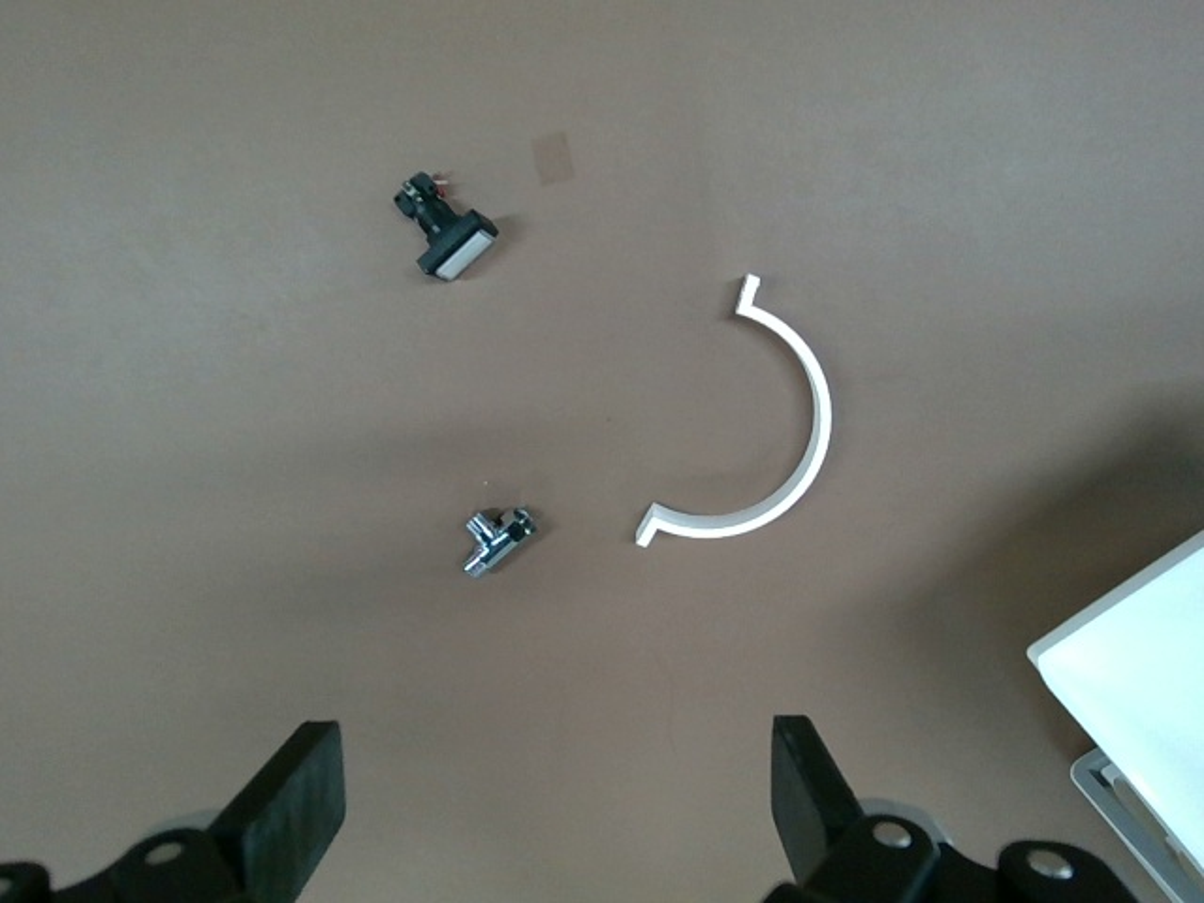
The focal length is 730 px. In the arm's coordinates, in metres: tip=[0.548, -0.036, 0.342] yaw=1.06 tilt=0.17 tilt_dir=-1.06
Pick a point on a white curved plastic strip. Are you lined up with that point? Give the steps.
White curved plastic strip: pixel (663, 518)
Going straight down, the gripper lands at: (638, 430)
Error right in the image ≈ 0.017 m
Error up in the image ≈ -0.058 m
Image right, in the arm's axes = (cos(yaw), sin(yaw)) = (cos(1.06), sin(1.06)) = (0.489, 0.872)
Image up, in the arm's axes = (-sin(yaw), cos(yaw)) = (-0.872, 0.489)
Move = error right * image right + error up * image up = 0.017 * (0.489, 0.872) + (-0.058) * (-0.872, 0.489) = (0.059, -0.014) m
New position = tip + move = (0.548, -0.036) + (0.059, -0.014) = (0.607, -0.050) m
Distance to move = sqrt(0.059^2 + (-0.014)^2) = 0.061 m
Lined up (within 0.02 m)? 0.061 >= 0.02, so no
